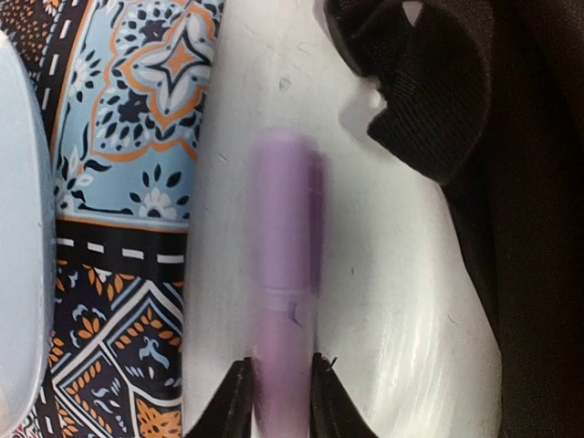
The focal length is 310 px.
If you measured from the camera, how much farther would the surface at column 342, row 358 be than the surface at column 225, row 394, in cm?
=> 2.6 cm more distance.
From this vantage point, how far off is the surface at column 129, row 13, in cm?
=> It's about 8.6 cm away.
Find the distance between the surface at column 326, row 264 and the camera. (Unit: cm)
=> Around 9.9 cm.
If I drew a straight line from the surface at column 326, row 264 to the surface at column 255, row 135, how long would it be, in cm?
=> My estimate is 4.7 cm.
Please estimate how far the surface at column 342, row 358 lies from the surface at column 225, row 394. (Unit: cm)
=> It comes to 4.4 cm.
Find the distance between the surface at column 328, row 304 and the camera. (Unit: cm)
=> Approximately 9.9 cm.
